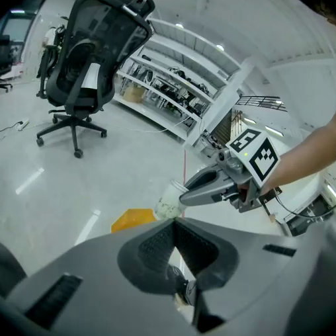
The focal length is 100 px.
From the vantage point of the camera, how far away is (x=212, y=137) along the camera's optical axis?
2662mm

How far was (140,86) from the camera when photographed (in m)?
1.67

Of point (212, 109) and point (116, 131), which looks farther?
point (212, 109)

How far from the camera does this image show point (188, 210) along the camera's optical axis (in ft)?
2.96

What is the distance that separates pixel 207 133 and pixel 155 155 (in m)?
2.19

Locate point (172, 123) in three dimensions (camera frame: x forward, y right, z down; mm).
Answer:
(2114, 104, -988)

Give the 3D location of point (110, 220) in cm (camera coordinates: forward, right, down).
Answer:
(51.6, -35.2, 31.6)

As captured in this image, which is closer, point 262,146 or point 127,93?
point 262,146

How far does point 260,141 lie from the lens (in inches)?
4.63

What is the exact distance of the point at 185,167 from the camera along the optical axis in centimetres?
143.0

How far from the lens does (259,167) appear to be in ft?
0.41

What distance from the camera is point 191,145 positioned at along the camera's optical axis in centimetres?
229.2

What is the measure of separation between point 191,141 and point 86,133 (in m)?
1.94

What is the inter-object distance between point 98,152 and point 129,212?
2.395ft

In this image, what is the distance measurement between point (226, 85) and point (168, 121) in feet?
4.49

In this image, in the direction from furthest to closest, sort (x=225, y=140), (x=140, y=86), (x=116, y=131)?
1. (x=225, y=140)
2. (x=140, y=86)
3. (x=116, y=131)

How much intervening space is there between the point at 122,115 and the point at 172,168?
1.35 meters

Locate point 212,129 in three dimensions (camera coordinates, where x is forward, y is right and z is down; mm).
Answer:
(3614, 1777, -1537)

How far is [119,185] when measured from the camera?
2.345ft

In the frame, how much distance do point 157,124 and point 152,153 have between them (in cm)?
122.5

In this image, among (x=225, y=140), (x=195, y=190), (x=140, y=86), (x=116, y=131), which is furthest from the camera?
(x=225, y=140)

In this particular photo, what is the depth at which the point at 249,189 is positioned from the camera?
0.14 m
